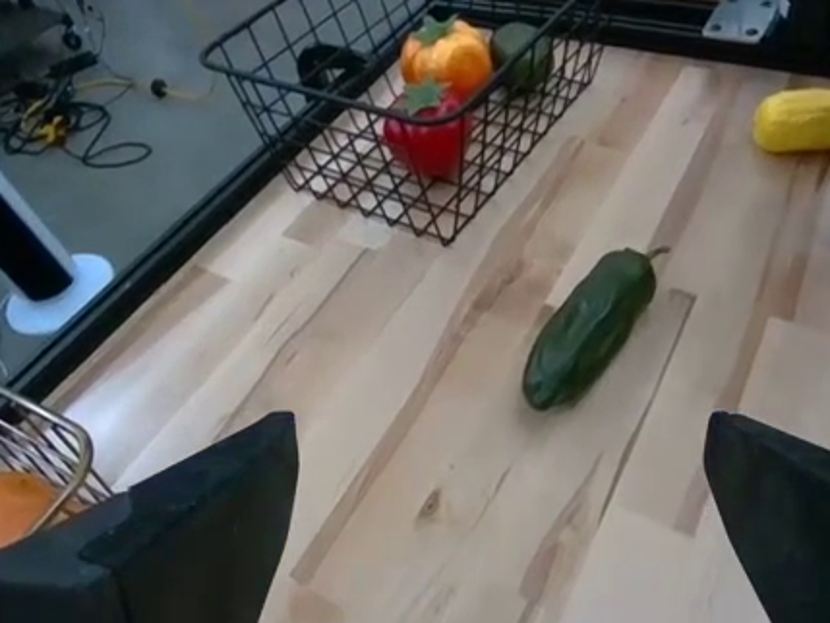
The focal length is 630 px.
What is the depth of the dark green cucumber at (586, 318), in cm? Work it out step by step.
True span ≈ 4.4 cm
Endpoints: (564, 301), (622, 346)
Span in the image = √((622 − 564)² + (346 − 301)²) = 73 px
Depth = focal length × true span / span in the image = 630 × 4.4 / 73 = 38.0 cm
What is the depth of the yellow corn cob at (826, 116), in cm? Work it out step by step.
True span ≈ 4.1 cm
Endpoints: (826, 89), (826, 148)
Span in the image = 148 − 89 = 59 px
Depth = focal length × true span / span in the image = 630 × 4.1 / 59 = 43.8 cm
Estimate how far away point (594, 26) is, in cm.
60.3
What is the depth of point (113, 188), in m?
2.143
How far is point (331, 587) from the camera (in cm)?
32.0
